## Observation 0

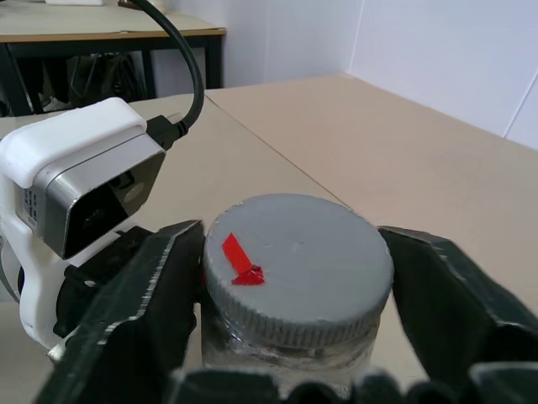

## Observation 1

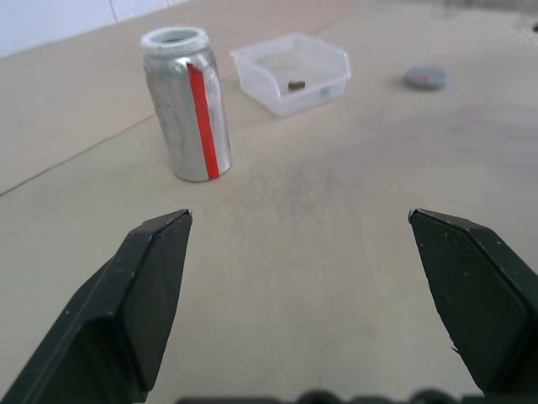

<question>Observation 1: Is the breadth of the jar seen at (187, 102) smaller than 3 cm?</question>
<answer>No</answer>
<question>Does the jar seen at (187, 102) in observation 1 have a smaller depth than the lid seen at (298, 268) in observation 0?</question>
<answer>No</answer>
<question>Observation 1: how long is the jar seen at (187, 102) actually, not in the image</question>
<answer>13.1 cm</answer>
